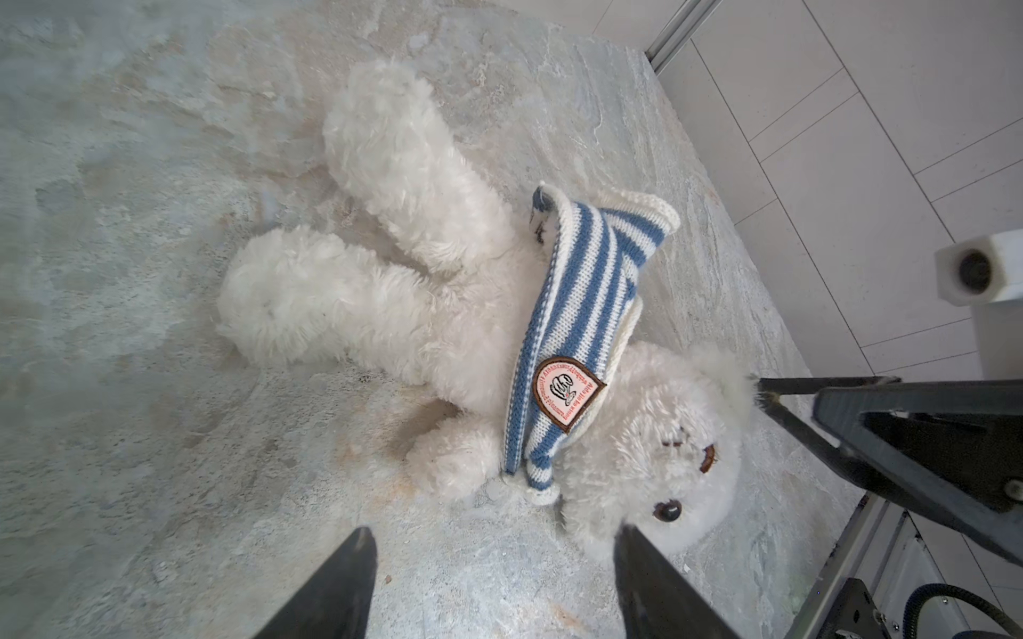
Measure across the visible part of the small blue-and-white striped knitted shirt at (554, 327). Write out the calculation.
Physical size ~ 16.7 cm
Opposite edges: (505, 442), (614, 192)
Size in the image = sqrt((614 - 505)**2 + (442 - 192)**2) = 273 px
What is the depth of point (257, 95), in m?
0.259
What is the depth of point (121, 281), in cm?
18.9
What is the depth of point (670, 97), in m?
0.653
